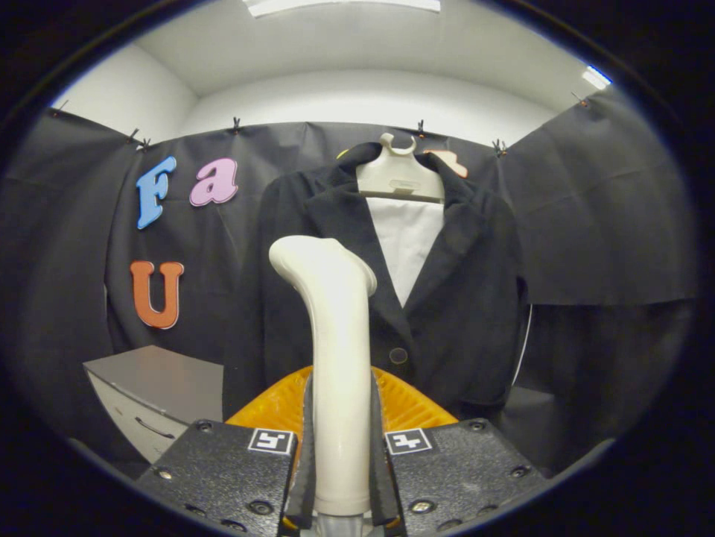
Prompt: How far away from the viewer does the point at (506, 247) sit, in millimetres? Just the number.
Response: 297

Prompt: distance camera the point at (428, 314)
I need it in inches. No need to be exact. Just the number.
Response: 11

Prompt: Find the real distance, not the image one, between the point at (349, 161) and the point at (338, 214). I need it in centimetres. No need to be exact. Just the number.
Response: 11

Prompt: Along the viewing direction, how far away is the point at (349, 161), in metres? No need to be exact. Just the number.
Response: 0.32

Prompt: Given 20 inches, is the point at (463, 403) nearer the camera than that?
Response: yes

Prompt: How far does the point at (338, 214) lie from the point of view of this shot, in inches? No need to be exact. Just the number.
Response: 11

